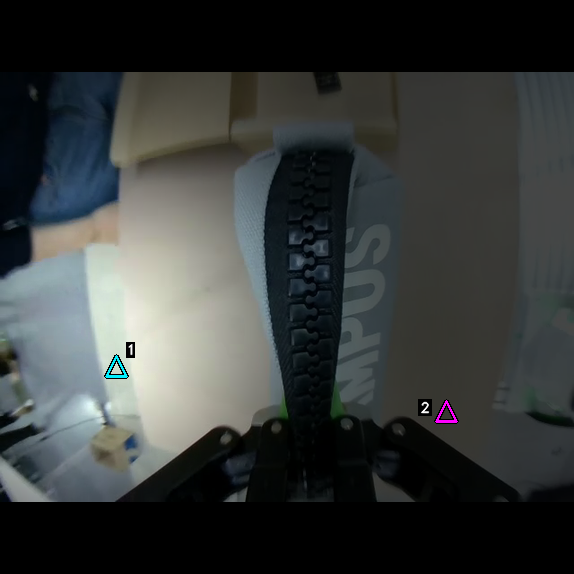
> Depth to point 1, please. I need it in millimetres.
1646 mm.
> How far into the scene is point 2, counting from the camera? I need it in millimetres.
407 mm.
